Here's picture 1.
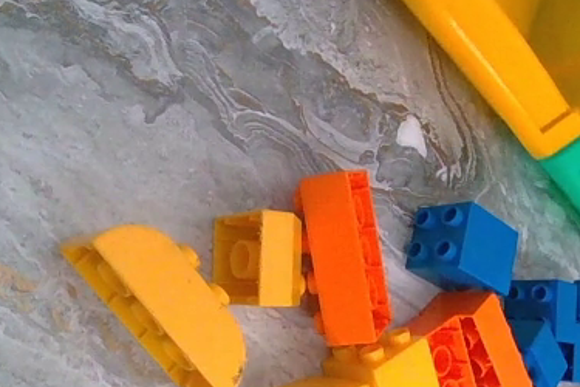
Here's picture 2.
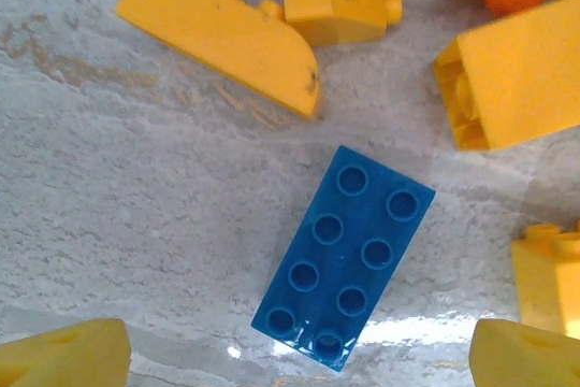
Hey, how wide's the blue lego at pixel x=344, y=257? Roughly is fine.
For the blue lego at pixel x=344, y=257, the width is 3 centimeters.

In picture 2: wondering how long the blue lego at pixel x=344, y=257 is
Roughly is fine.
Judging from the image, the blue lego at pixel x=344, y=257 is about 6 centimeters long.

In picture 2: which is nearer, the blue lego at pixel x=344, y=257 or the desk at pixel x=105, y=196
In the depth comparison of the blue lego at pixel x=344, y=257 and the desk at pixel x=105, y=196, the closer one is the blue lego.

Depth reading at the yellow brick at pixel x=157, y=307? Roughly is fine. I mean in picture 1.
The scene depth at the yellow brick at pixel x=157, y=307 is 17 centimeters.

